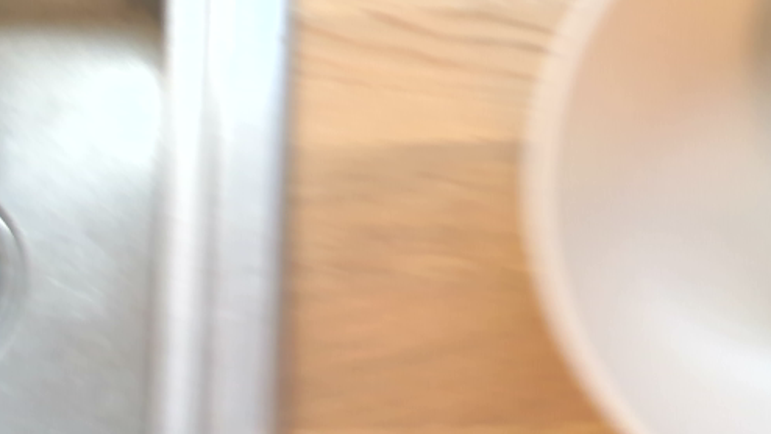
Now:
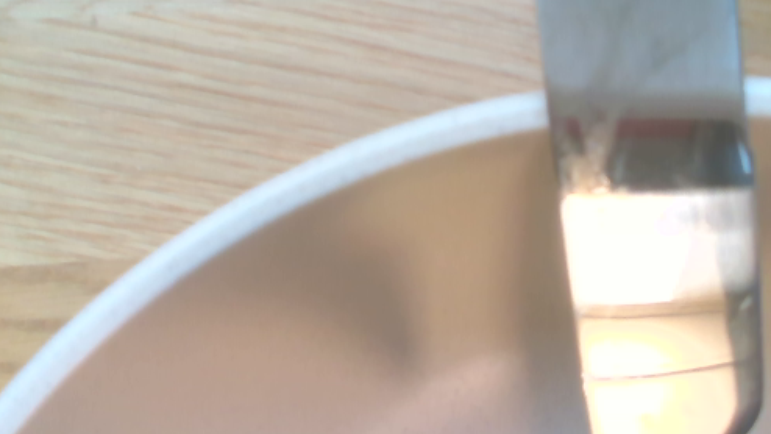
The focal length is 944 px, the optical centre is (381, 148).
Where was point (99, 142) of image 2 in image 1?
out of view
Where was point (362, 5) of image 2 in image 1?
out of view
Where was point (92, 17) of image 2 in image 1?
out of view
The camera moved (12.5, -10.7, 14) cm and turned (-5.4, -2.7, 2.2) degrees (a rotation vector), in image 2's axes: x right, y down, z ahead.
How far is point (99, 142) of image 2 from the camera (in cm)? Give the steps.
In image 1: out of view, so can't triangulate
Estimated depth ≈ 19.2 cm
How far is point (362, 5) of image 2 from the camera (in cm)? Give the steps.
In image 1: out of view, so can't triangulate
Estimated depth ≈ 19.1 cm
